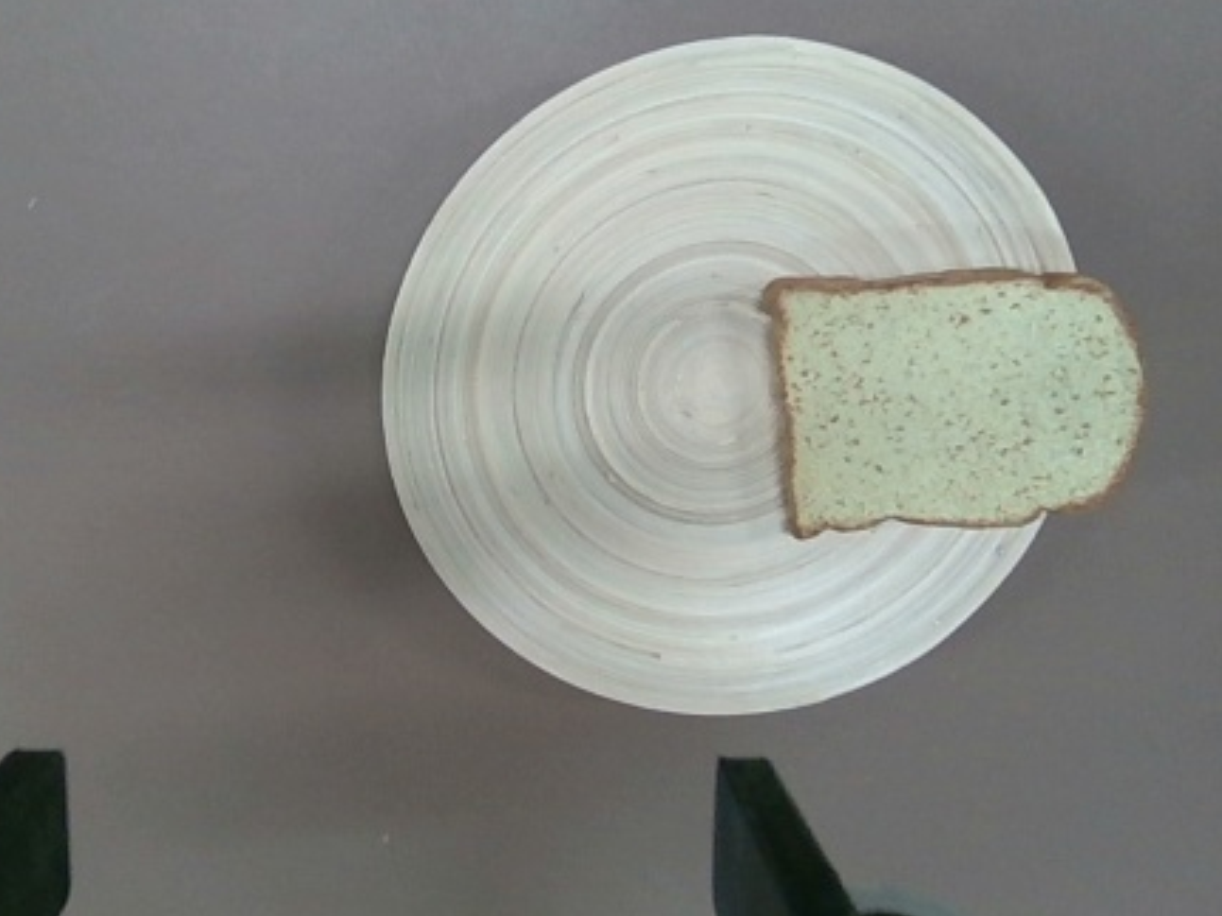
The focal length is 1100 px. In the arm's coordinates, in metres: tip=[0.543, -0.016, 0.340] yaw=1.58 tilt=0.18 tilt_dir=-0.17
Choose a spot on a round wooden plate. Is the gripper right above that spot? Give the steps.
Round wooden plate: at (599, 378)
Where the gripper would land: (463, 313)
Error right in the picture: about 0.060 m
Error up in the picture: about -0.035 m
Picture right, in the arm's axes = (cos(yaw), sin(yaw)) = (cos(1.58), sin(1.58)) = (-0.009, 1.000)
Picture up, in the arm's axes = (-sin(yaw), cos(yaw)) = (-1.000, -0.009)
Move = error right * picture right + error up * picture up = 0.060 * (-0.009, 1.000) + (-0.035) * (-1.000, -0.009) = (0.034, 0.060) m
Target = tip + move = (0.543, -0.016) + (0.034, 0.060) = (0.577, 0.044) m
Length of the move = sqrt(0.034^2 + 0.060^2) = 0.069 m
Lined up (within 0.02 m)? 0.069 >= 0.02, so no
